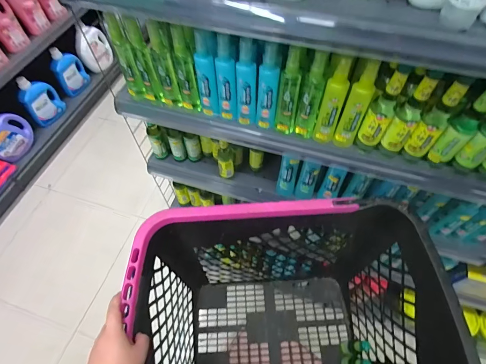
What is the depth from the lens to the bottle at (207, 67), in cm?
53.8
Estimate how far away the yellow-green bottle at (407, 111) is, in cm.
46.9
